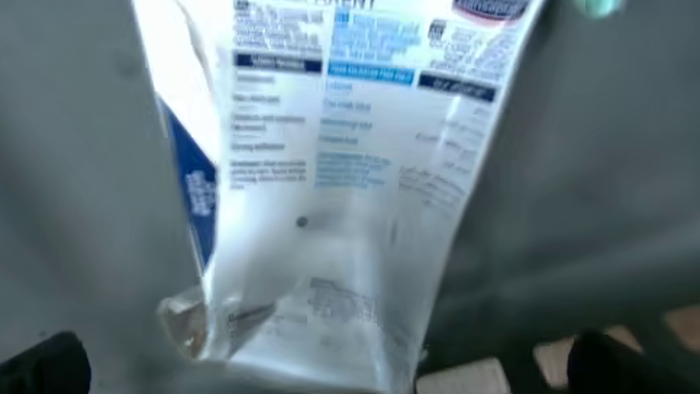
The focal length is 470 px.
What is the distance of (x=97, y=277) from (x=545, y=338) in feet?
0.456

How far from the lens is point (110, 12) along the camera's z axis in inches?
4.44

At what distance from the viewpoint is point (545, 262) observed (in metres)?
0.144

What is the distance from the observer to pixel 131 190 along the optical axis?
0.135 metres

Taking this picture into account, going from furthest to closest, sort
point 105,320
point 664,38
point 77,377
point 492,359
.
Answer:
point 105,320
point 492,359
point 664,38
point 77,377

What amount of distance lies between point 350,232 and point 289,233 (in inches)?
0.59

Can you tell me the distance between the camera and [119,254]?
0.475 ft

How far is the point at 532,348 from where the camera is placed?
5.31 inches

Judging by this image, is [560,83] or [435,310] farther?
[435,310]

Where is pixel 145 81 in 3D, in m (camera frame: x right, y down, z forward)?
(-0.054, -0.030, 0.121)

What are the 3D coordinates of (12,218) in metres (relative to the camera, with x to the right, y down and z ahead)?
(-0.104, 0.007, 0.140)

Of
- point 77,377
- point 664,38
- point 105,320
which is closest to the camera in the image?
point 77,377

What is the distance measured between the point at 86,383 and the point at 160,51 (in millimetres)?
69

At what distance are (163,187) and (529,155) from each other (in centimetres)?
10.3

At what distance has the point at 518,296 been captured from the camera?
148mm

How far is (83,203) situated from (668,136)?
0.540 ft

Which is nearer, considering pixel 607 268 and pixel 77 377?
pixel 77 377

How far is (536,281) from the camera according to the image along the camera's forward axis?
14.6cm

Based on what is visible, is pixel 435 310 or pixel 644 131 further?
pixel 435 310

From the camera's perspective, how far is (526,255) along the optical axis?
0.143 meters

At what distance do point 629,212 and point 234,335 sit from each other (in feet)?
0.380

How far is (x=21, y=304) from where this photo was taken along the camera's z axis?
15.5cm

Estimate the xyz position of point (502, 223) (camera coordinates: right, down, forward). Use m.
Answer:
(0.044, 0.008, 0.138)
